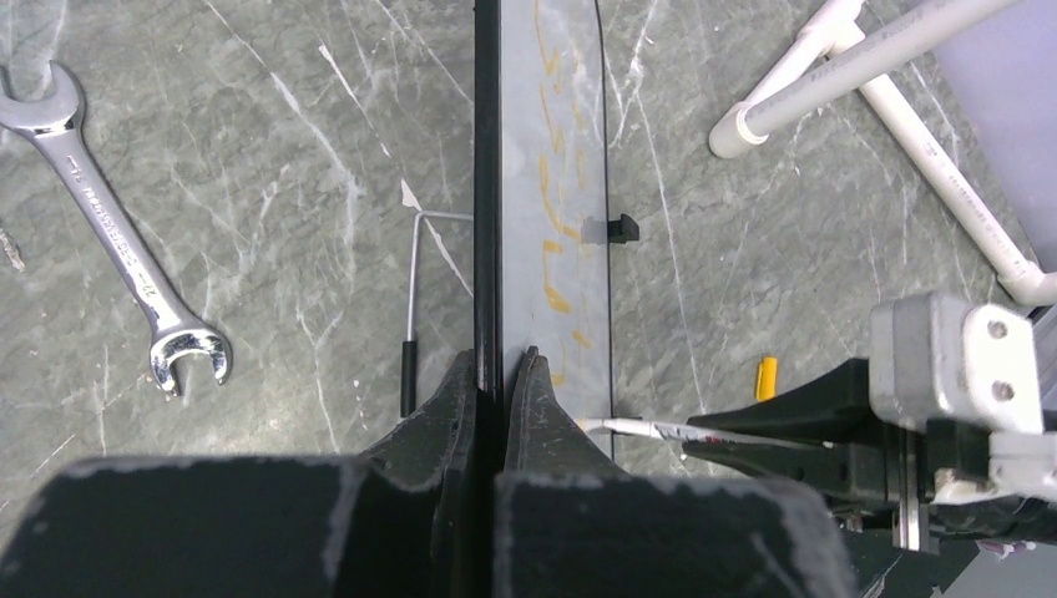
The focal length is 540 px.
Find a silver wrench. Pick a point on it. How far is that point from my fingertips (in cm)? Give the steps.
Where the fingertips would meet: at (504, 365), depth ≈ 14.9 cm
Silver wrench: at (45, 121), depth ≈ 31.9 cm
Forward = object depth − fingertip depth = 31.9 − 14.9 = 17.0 cm
Right of the fingertips ≈ -28.3 cm
Down from the fingertips ≈ -12.6 cm
Straight-line distance = √(forward² + right² + down²) = √(17.0² + (-28.3)² + (-12.6)²) = 35.3 cm
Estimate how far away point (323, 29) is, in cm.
38.4
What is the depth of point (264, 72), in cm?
36.7
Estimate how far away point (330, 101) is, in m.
0.38
